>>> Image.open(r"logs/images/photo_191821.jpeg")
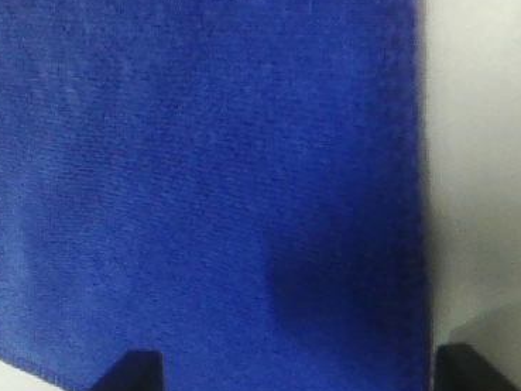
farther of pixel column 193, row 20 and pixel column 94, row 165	pixel column 94, row 165
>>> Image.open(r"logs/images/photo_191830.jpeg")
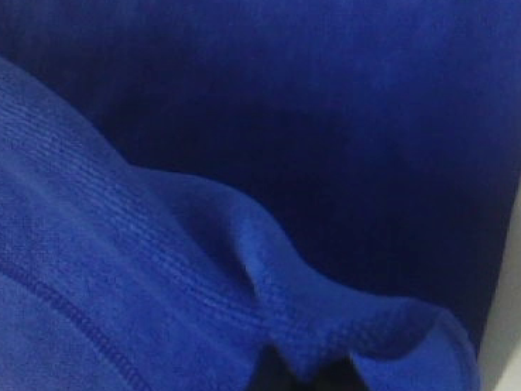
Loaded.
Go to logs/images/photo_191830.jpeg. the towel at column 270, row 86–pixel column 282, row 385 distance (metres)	0.167
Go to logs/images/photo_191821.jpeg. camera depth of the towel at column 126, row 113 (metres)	0.125
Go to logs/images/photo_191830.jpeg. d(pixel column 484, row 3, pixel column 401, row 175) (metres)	0.060
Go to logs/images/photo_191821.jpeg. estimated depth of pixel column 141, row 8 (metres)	0.113
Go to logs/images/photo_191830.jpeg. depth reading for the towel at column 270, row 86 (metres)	0.254
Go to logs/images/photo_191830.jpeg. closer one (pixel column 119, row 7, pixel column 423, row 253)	pixel column 423, row 253
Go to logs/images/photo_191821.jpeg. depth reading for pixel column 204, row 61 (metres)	0.111
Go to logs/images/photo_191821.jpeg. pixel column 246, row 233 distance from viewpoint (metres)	0.122
